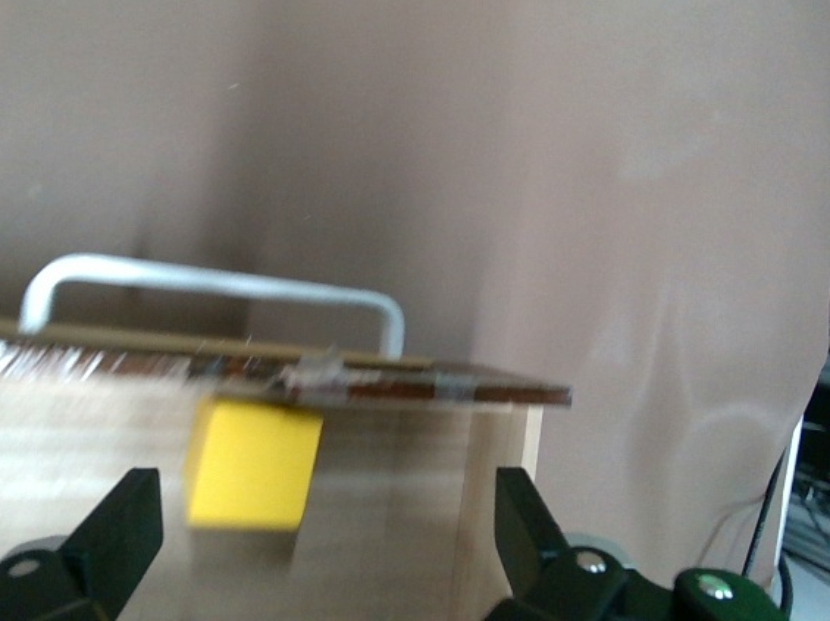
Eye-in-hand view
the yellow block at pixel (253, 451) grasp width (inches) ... 2.2
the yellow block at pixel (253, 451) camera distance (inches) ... 9.7
